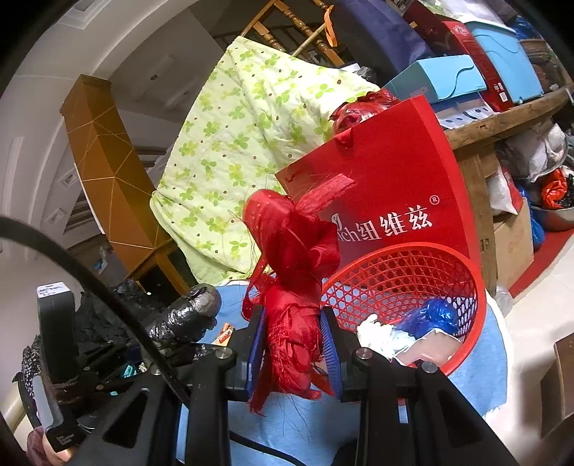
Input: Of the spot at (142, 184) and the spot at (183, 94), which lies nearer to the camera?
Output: spot at (142, 184)
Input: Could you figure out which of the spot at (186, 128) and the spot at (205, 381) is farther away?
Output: spot at (186, 128)
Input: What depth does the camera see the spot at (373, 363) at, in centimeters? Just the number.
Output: 7.0
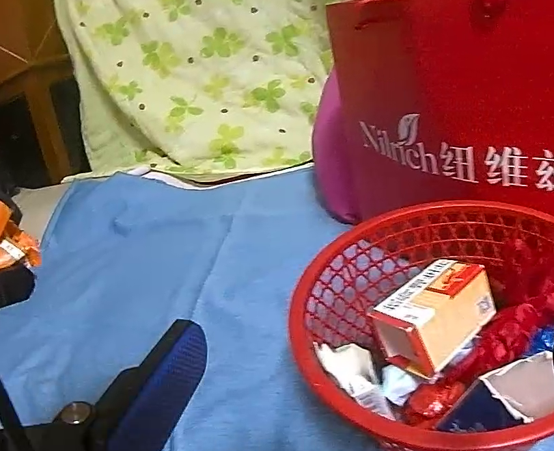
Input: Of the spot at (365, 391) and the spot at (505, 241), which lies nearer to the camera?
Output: spot at (365, 391)
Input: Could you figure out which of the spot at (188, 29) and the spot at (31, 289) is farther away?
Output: spot at (188, 29)
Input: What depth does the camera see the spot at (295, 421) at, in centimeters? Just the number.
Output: 34.8
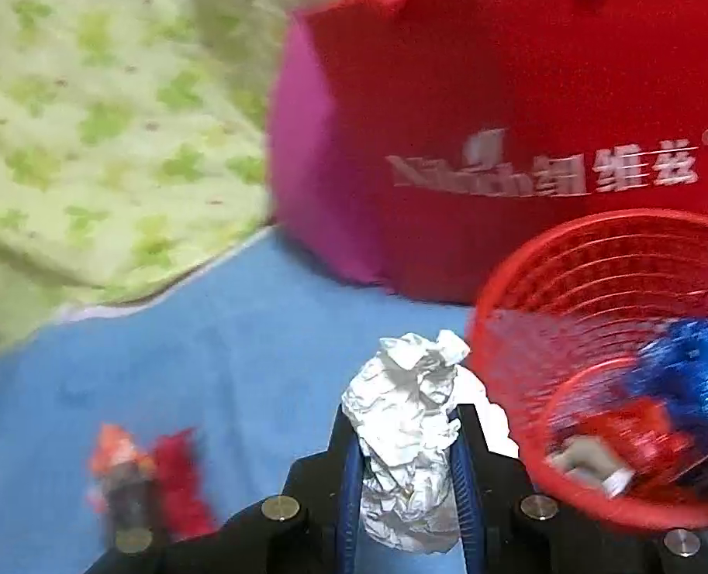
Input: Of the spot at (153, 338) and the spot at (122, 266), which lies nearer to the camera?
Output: spot at (153, 338)
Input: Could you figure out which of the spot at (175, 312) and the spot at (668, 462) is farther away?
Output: spot at (175, 312)
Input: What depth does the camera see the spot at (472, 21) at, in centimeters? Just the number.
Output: 25.3
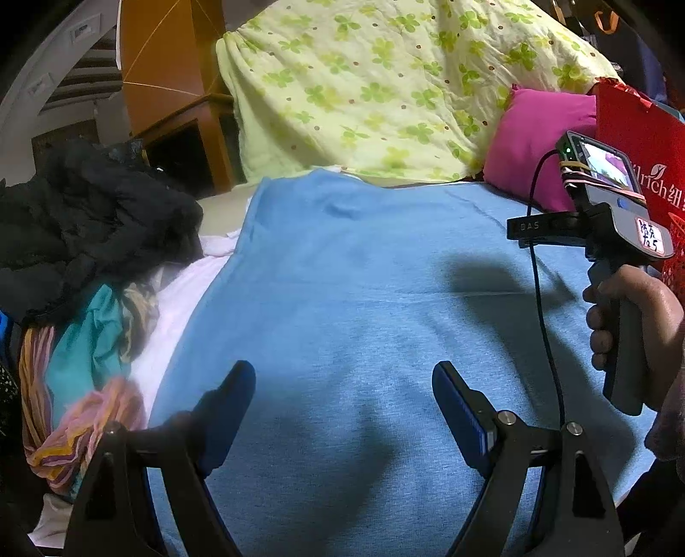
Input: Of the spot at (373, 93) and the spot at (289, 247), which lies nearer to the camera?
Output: spot at (289, 247)
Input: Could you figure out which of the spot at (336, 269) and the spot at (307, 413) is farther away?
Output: spot at (336, 269)
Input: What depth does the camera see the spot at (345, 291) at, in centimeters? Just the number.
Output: 33.8
